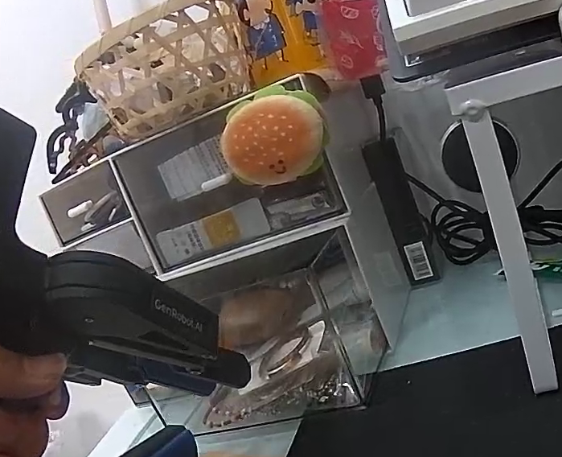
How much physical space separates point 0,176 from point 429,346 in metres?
0.263

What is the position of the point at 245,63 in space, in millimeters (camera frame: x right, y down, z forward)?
(-25, -106, 377)

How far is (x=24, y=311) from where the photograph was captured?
0.196m

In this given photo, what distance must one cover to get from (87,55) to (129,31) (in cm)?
3.6

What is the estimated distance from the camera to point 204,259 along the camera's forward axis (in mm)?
395

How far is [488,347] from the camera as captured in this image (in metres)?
0.316

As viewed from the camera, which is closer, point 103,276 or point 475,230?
point 103,276

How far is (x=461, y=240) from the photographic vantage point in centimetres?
46.2

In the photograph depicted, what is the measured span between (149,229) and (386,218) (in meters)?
0.170

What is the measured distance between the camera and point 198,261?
398 mm

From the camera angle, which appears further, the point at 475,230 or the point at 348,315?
the point at 475,230

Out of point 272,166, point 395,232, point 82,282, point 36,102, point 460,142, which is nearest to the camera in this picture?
point 82,282

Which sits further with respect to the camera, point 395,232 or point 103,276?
point 395,232

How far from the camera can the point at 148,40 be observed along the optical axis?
0.336 metres

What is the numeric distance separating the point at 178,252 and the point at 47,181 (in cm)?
27.6

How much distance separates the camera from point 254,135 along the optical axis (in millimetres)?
328

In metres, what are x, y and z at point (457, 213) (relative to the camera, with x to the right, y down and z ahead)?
(0.133, -0.012, 0.440)

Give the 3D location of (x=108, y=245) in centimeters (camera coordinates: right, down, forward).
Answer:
(-12.4, 1.0, 41.6)

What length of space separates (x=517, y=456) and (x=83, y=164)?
1.185 ft

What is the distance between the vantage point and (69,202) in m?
0.417

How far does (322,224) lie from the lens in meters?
0.363

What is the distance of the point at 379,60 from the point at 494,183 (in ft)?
0.486

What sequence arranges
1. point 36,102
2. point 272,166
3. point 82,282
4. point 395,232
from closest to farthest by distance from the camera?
point 82,282, point 272,166, point 395,232, point 36,102
